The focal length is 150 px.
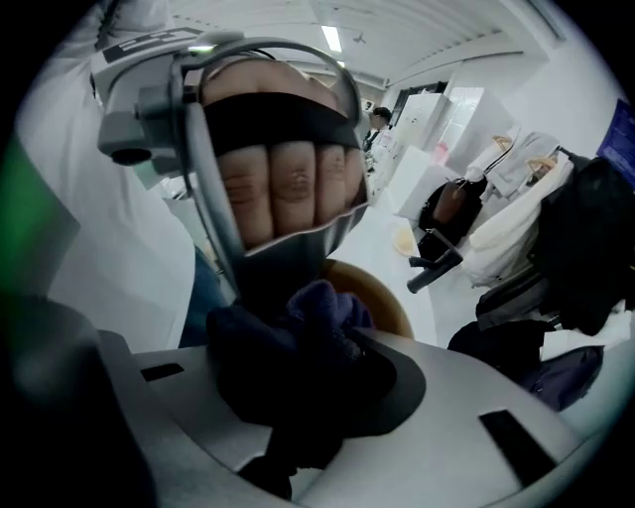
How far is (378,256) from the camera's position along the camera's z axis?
0.46 meters

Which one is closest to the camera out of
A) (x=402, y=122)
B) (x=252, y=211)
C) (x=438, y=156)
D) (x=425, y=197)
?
(x=252, y=211)

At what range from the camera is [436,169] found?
0.82 meters

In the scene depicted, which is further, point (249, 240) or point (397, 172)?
point (397, 172)

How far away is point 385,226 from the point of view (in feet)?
1.82

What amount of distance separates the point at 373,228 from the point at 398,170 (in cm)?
120.5

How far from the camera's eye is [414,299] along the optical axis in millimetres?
390

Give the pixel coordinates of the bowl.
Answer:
(388, 300)

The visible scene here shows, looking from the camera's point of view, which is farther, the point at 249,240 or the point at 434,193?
the point at 434,193

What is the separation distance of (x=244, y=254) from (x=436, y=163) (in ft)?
4.30

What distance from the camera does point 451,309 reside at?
2.831 feet

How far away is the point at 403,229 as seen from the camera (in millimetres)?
549

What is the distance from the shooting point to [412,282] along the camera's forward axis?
15.75 inches

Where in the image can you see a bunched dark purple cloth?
(320, 321)

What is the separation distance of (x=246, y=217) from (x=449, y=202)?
1134 mm

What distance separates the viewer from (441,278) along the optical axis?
1.03m

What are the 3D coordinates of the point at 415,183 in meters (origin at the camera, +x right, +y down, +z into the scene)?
(0.693, -0.537, 0.986)

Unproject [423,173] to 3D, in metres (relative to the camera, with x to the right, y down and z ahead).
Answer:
(0.710, -0.578, 0.893)
